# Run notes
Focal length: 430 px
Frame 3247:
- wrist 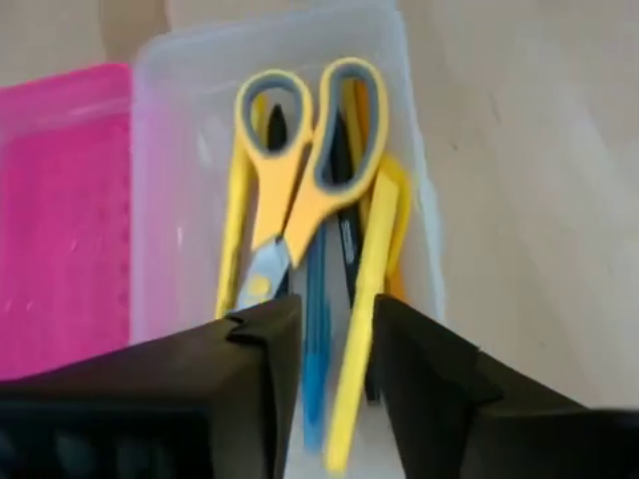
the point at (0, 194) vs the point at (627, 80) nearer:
the point at (627, 80)
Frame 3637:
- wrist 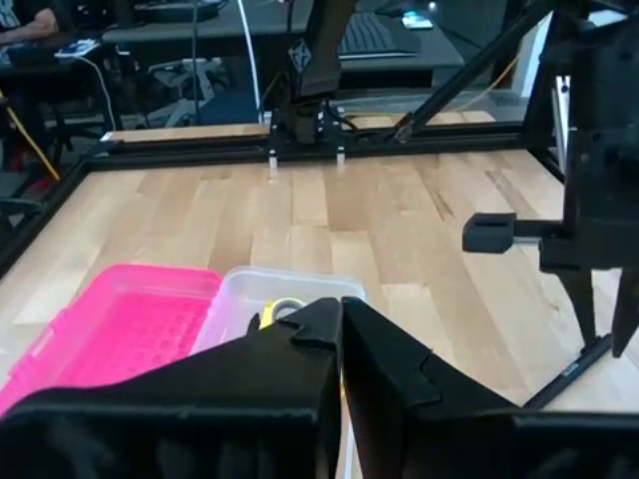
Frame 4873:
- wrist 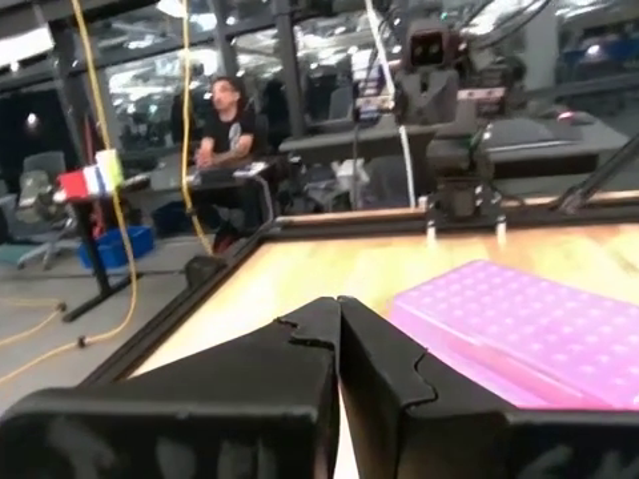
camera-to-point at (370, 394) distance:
8cm
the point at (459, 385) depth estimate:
7cm
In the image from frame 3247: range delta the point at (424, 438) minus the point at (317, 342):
-12cm
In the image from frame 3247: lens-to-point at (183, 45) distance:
21cm
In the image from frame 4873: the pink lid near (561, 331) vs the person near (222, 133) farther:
the person
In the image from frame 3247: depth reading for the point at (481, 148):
21cm
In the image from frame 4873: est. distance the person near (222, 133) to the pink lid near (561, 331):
250cm
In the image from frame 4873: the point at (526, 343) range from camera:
32cm
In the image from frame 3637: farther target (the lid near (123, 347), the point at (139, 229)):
the point at (139, 229)
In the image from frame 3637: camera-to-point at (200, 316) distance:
42cm
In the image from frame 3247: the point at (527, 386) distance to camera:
7cm
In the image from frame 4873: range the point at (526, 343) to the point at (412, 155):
79cm
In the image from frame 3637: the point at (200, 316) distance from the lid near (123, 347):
8cm
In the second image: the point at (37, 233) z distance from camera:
54cm
